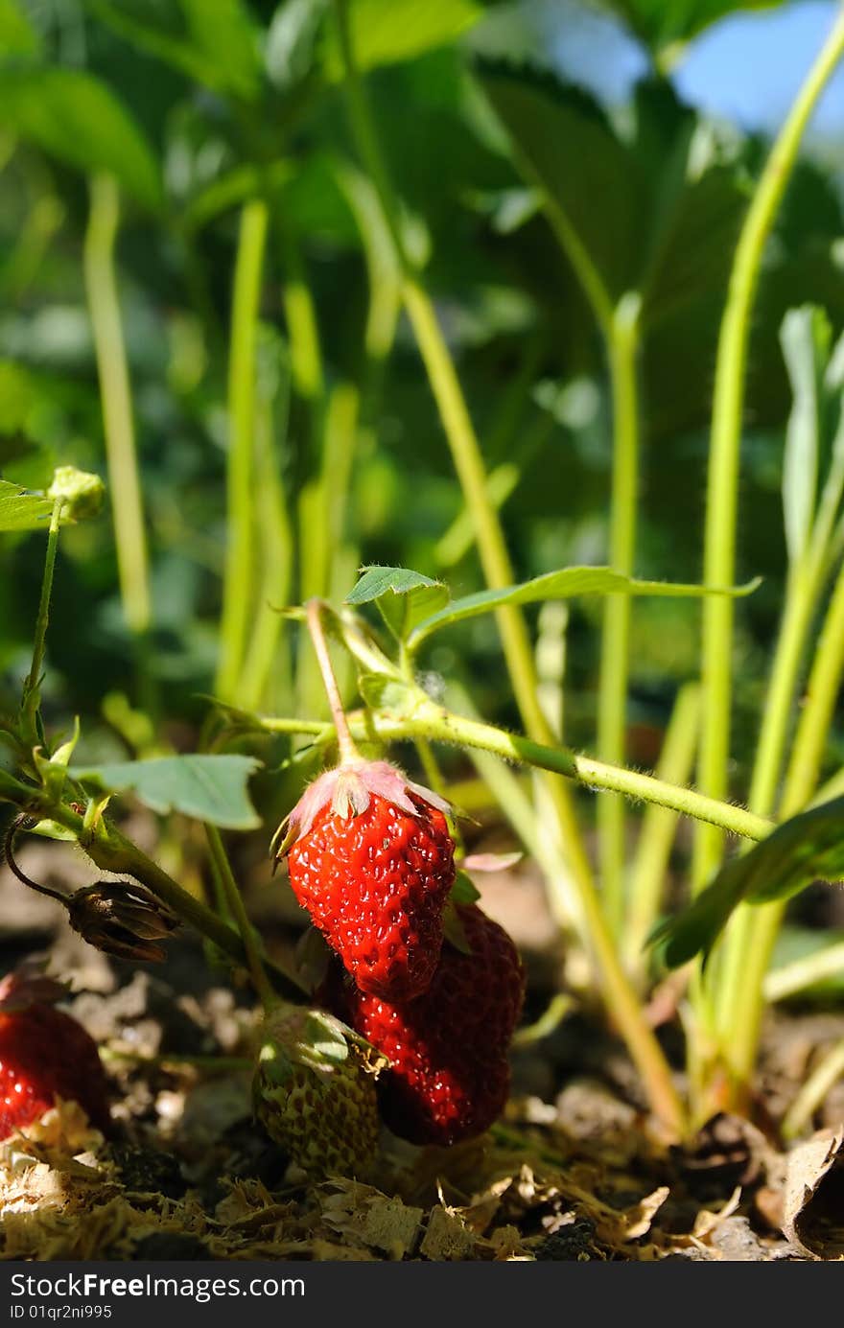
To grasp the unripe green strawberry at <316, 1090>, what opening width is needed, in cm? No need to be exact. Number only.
2
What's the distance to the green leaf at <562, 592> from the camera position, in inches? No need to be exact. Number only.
11
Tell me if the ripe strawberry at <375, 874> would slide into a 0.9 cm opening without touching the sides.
No
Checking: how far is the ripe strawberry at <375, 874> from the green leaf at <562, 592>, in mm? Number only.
47
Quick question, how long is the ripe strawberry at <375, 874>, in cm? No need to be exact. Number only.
3
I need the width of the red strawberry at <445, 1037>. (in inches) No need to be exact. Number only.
1
